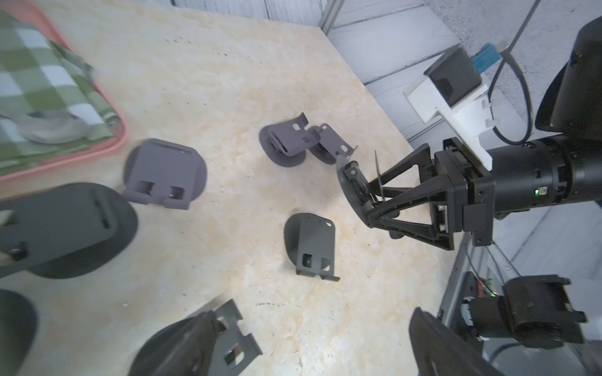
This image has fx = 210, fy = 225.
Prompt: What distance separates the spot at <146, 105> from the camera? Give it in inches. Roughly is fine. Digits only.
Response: 11

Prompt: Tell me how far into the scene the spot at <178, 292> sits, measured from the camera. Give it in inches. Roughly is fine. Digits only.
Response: 8

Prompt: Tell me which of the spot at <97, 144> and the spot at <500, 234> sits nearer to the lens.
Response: spot at <97, 144>

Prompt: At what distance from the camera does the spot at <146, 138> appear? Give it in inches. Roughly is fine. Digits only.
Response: 10

